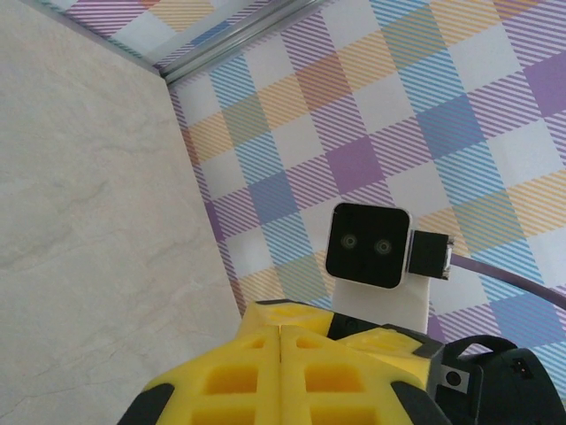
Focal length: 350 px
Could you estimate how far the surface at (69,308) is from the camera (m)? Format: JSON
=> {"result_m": 0.359}
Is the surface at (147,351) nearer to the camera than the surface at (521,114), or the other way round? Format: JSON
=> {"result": "surface at (147,351)"}
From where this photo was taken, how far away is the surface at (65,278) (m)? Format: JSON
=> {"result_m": 0.367}
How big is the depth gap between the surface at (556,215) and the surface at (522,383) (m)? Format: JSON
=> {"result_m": 0.365}
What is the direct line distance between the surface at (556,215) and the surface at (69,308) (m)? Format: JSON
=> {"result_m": 0.705}
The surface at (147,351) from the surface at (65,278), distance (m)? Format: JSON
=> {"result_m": 0.139}
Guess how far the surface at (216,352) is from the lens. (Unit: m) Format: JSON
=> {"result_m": 0.074}
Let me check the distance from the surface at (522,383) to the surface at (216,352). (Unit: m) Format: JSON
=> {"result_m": 0.201}
